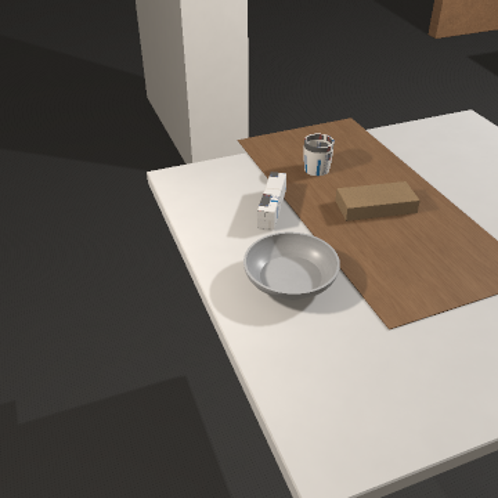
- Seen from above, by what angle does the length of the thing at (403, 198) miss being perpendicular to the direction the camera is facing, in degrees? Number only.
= 10
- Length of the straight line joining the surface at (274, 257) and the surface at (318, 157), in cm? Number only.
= 27
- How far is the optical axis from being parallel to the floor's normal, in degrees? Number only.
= 51
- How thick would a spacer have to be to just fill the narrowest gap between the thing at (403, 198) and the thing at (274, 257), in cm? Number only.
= 11
